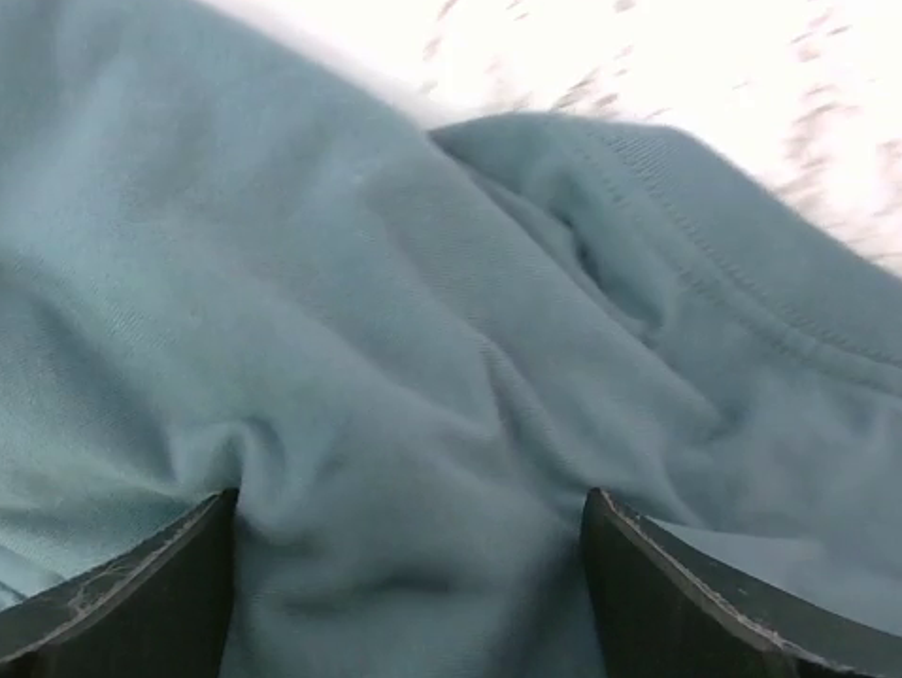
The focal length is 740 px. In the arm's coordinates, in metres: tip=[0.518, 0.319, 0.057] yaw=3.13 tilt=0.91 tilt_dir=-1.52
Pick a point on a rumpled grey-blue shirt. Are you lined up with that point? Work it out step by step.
Rumpled grey-blue shirt: pixel (385, 335)
Where the gripper would land, going straight down: (410, 514)
Error right in the image ~ -0.005 m
Error up in the image ~ 0.037 m
Image right, in the arm's axes = (cos(yaw), sin(yaw)) = (cos(3.13), sin(3.13)) = (-1.000, 0.012)
Image up, in the arm's axes = (-sin(yaw), cos(yaw)) = (-0.012, -1.000)
Move = error right * image right + error up * image up = -0.005 * (-1.000, 0.012) + 0.037 * (-0.012, -1.000) = (0.005, -0.037) m
New position = tip + move = (0.518, 0.319) + (0.005, -0.037) = (0.523, 0.282) m
Distance to move = sqrt(0.005**2 + (-0.037)**2) = 0.037 m
Lined up (within 0.02 m)? 0.037 >= 0.02, so no
